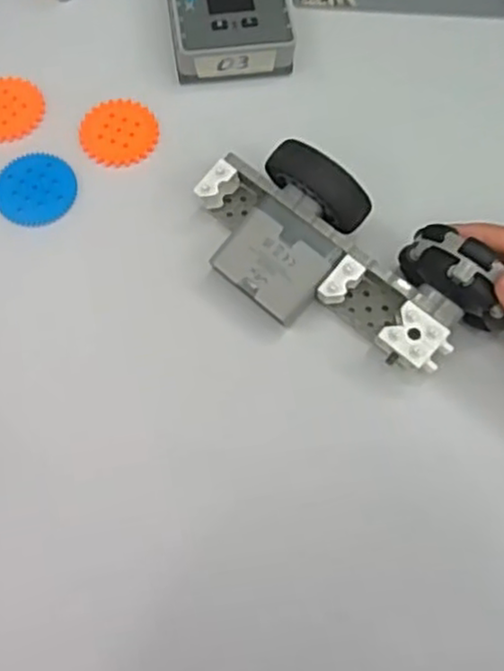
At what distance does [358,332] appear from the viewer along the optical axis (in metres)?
0.40

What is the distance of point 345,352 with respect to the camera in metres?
0.40

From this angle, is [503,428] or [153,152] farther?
[153,152]

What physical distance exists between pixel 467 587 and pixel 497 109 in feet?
0.91

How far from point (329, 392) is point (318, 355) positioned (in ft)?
0.07

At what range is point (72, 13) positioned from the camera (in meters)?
0.46

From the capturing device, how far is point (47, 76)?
0.44m

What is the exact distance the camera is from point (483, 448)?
0.39m

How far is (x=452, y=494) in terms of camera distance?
1.255 ft

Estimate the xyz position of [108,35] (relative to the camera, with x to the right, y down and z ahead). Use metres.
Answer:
(-0.100, -0.212, 0.459)

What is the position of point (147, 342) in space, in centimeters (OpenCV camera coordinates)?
(-5.9, 0.3, 38.7)

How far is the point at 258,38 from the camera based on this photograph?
433 millimetres

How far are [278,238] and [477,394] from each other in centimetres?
13.0

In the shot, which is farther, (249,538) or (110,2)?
(110,2)

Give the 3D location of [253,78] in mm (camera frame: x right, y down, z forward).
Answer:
(1, -174, 456)

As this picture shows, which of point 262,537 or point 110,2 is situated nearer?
point 262,537

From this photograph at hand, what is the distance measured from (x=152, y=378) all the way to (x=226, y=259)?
0.08 metres

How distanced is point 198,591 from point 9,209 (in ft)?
0.78

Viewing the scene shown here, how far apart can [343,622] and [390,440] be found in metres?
0.09

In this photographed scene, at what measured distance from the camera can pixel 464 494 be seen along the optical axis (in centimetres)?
38.2

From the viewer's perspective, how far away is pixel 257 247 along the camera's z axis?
1.265 feet
